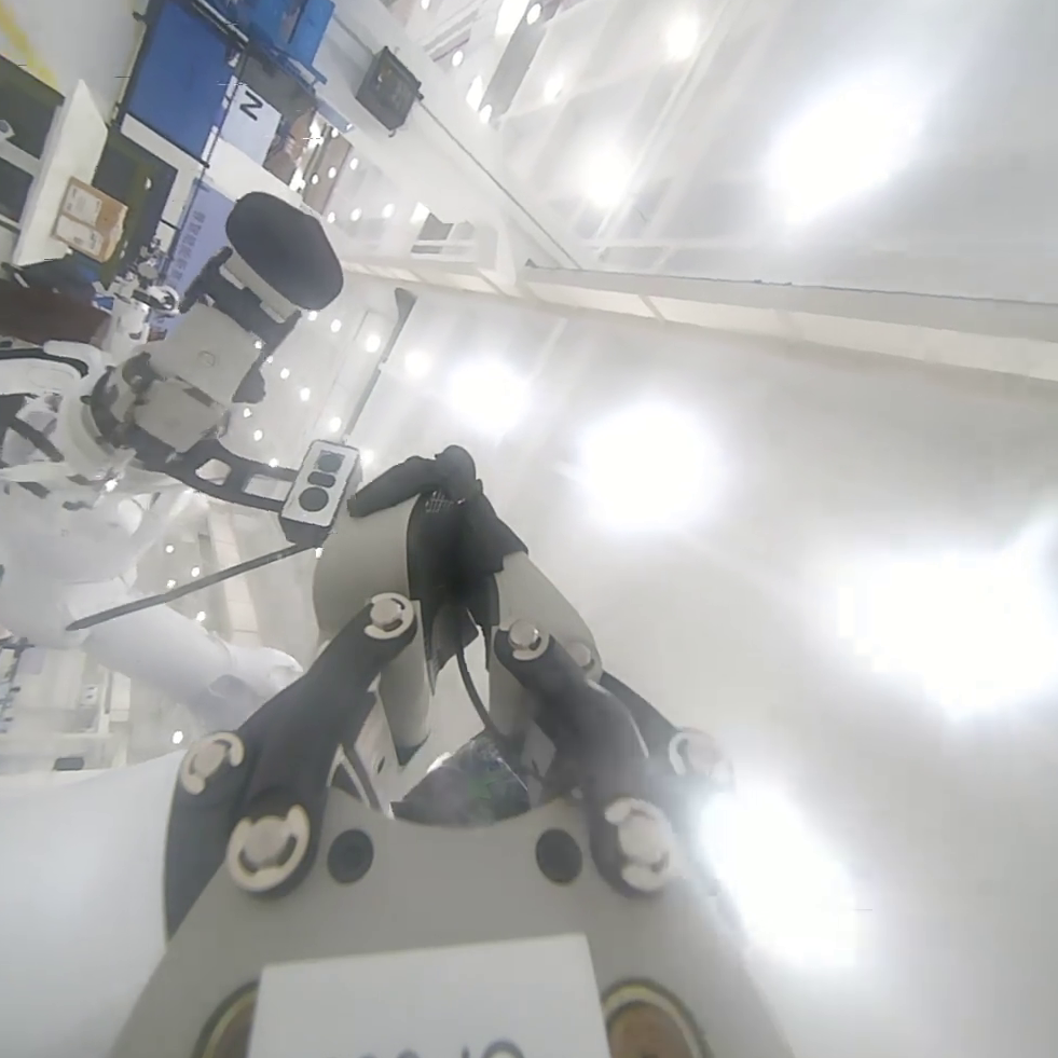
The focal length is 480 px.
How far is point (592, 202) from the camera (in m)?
3.64
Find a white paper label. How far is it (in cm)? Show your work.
Position in the image: (514, 1013)
Opposite edges: (257, 1010), (600, 1010)
Apparent span = 600 - 257 = 343 px
Real span ≈ 3.4 cm
Distance from the camera = focal length × real span / apparent span = 480 × 3.4 / 343 = 4.8 cm
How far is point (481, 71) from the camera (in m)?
5.15
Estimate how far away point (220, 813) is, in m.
0.07
